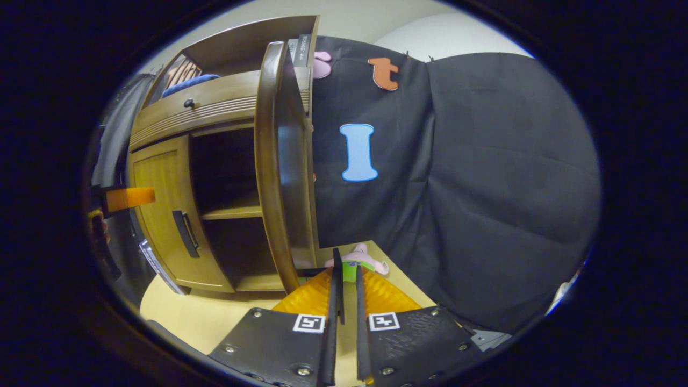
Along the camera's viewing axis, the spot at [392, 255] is 42.0in out.
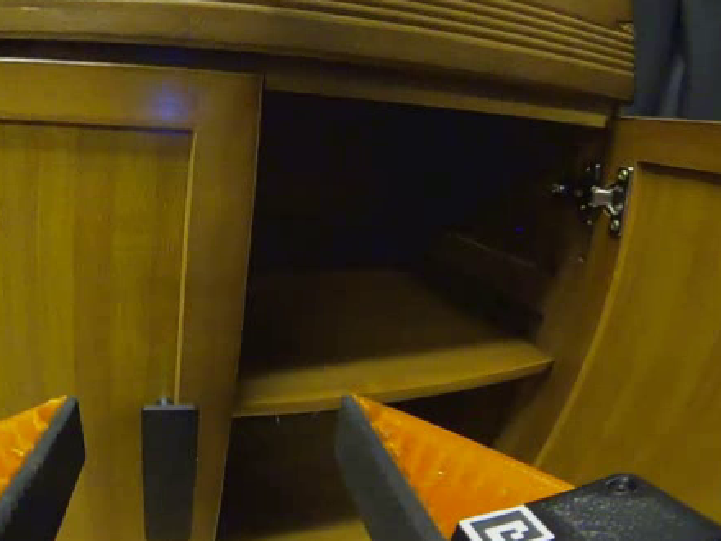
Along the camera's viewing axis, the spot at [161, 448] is 10.6in out.
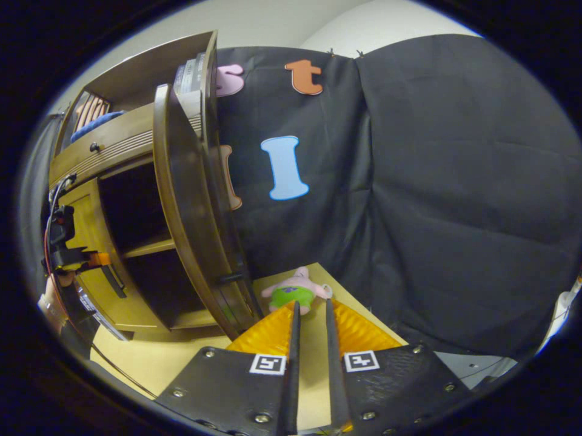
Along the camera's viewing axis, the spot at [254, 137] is 30.3in out.
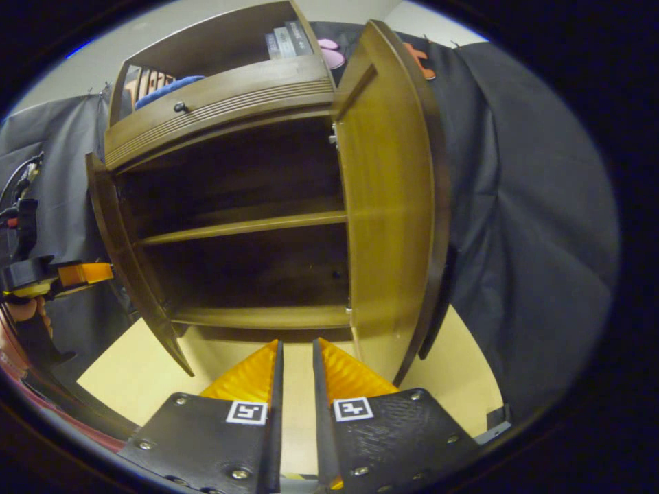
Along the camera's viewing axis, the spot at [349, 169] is 11.6in out.
